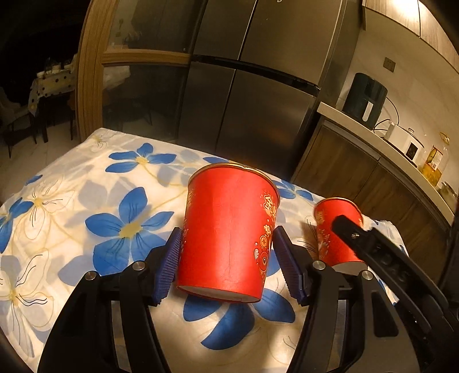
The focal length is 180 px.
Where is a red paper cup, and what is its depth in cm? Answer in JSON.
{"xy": [233, 201], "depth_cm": 10.6}
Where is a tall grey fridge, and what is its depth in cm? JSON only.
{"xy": [266, 60], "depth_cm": 54.9}
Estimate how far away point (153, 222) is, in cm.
16.0
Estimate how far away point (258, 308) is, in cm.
12.0
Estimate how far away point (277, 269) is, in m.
0.155
